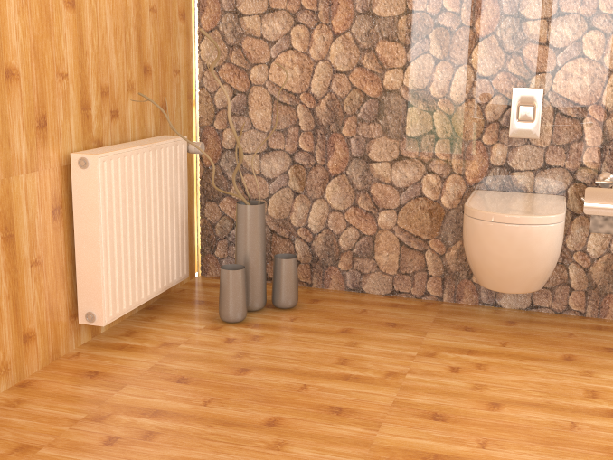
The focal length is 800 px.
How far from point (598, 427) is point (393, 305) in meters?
1.24

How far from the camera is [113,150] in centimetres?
281

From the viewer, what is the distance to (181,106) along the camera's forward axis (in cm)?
352

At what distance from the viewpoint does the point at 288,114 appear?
3.51 m

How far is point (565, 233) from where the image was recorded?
128 inches

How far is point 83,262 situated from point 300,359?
2.69ft

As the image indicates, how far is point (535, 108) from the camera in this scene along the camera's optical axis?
10.4 feet

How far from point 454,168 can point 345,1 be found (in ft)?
2.71

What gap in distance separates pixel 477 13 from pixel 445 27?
0.45 ft

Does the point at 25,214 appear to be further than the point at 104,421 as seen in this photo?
Yes

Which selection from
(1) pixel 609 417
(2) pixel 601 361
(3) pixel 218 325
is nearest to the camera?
(1) pixel 609 417

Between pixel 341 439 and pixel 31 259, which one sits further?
pixel 31 259

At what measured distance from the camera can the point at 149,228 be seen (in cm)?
306

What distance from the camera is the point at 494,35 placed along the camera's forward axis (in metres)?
3.18

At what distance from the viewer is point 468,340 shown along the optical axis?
3.02 meters

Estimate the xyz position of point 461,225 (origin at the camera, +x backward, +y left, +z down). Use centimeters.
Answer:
(-337, -66, -2)

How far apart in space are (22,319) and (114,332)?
520 millimetres

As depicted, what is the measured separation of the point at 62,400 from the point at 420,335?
1.34m

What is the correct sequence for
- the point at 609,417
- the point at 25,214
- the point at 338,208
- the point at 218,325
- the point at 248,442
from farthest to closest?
the point at 338,208
the point at 218,325
the point at 25,214
the point at 609,417
the point at 248,442

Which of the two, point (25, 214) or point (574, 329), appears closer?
point (25, 214)

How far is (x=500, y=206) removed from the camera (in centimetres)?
296

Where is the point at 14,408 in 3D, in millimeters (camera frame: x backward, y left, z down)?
(-2392, 864, 529)

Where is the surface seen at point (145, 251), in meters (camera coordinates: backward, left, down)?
(-3.04, 0.61, 0.08)
